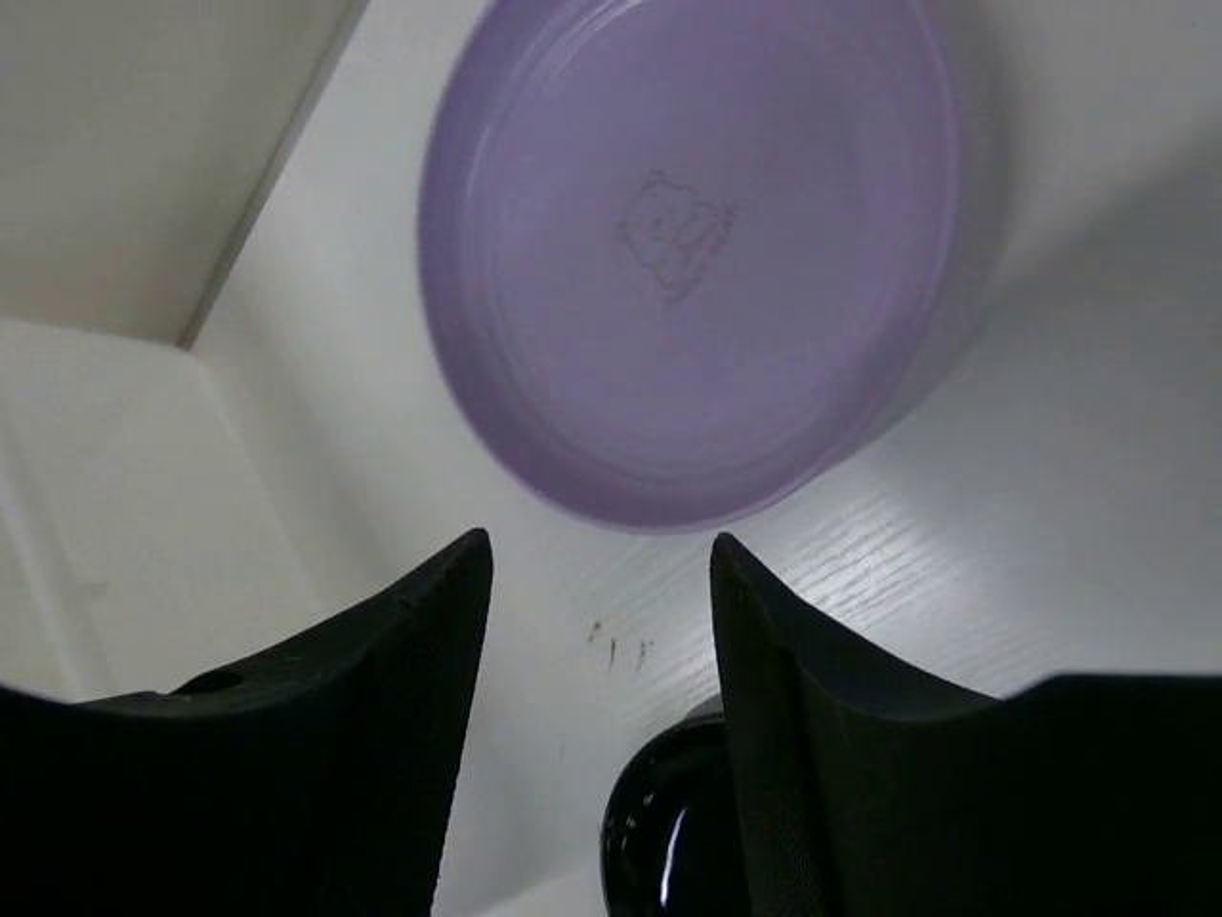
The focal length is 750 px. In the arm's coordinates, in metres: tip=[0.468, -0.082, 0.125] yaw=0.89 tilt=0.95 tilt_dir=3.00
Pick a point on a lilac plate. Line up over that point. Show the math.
Lilac plate: pixel (690, 199)
Spot straight below the gripper: (793, 493)
Offset right in the picture ~ -0.046 m
Offset up in the picture ~ 0.094 m
Picture right, in the arm's axes = (cos(yaw), sin(yaw)) = (cos(0.89), sin(0.89)) = (0.629, 0.777)
Picture up, in the arm's axes = (-sin(yaw), cos(yaw)) = (-0.777, 0.629)
Move = offset right * picture right + offset up * picture up = -0.046 * (0.629, 0.777) + 0.094 * (-0.777, 0.629) = (-0.102, 0.023) m
New position = tip + move = (0.468, -0.082) + (-0.102, 0.023) = (0.366, -0.059) m
Distance to move = sqrt((-0.102)**2 + 0.023**2) = 0.105 m
Lined up before moving (within 0.02 m)? 0.105 >= 0.02, so no
